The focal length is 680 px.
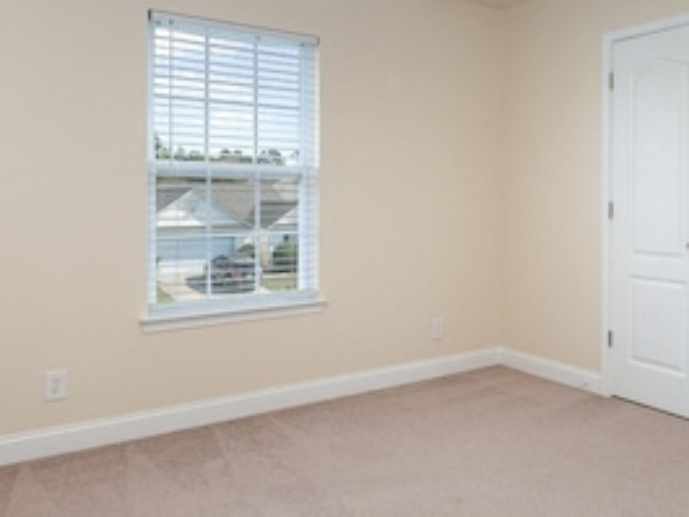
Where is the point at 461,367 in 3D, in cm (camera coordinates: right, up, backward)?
(83, -73, -466)

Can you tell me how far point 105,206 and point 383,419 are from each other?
5.88ft

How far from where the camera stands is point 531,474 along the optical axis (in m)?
3.00

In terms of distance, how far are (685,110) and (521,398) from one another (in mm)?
1915

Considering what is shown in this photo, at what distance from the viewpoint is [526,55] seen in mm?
4496

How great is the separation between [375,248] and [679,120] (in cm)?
194

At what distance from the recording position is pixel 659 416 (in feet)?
12.0

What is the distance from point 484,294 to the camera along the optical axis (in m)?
4.76

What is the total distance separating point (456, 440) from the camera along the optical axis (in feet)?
11.3

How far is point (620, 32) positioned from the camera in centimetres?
377

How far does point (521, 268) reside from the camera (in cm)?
466

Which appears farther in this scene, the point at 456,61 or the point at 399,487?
the point at 456,61

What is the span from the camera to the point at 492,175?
4.72 meters

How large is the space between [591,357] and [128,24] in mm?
3214

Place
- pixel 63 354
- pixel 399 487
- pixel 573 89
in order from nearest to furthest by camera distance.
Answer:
pixel 399 487
pixel 63 354
pixel 573 89

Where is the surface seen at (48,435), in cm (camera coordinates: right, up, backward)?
(-131, -79, -346)

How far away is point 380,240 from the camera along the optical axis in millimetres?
4292

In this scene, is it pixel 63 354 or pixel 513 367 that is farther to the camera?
pixel 513 367

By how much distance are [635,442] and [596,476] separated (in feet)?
1.63

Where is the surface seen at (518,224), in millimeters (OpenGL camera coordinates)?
(1248, 245, -4660)

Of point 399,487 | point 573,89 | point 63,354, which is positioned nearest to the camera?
point 399,487

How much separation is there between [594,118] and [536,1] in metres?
0.98

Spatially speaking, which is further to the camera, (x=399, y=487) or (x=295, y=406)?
(x=295, y=406)
